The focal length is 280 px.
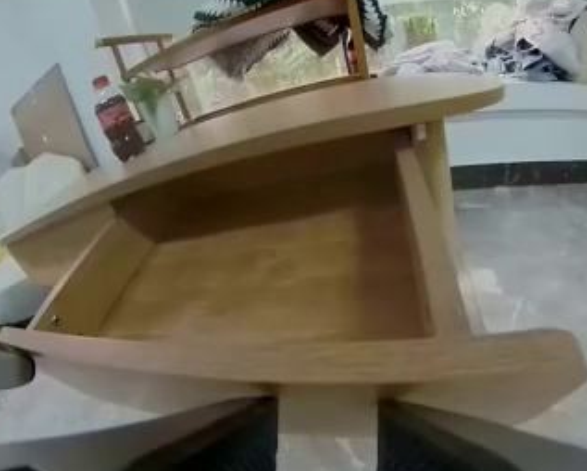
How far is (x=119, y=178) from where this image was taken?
0.999 ft

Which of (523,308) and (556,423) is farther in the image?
(523,308)

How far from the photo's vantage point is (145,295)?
29.7 cm

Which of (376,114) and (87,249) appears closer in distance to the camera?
(376,114)

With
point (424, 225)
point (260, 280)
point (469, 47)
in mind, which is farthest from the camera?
point (469, 47)

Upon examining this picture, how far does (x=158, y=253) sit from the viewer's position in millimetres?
359

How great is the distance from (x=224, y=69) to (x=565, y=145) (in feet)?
4.18

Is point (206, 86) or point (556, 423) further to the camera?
point (206, 86)

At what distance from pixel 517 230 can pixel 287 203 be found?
0.75m

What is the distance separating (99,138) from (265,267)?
1.45 meters

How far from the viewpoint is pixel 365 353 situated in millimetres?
87

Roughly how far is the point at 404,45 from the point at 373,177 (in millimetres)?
1193

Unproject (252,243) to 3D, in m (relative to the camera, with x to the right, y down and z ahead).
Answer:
(-0.045, 0.009, 0.310)

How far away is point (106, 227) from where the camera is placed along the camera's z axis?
12.42 inches

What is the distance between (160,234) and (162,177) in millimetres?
144

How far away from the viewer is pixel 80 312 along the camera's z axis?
258mm

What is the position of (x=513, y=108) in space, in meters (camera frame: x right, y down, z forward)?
(0.729, -0.457, 0.757)

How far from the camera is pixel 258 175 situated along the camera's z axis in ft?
1.34

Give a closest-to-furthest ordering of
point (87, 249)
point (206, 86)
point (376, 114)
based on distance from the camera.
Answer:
point (376, 114)
point (87, 249)
point (206, 86)

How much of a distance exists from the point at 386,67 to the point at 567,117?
0.71 metres

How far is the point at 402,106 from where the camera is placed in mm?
202

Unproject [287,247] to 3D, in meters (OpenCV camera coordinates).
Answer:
(-0.006, 0.012, 0.286)

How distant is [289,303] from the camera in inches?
8.99
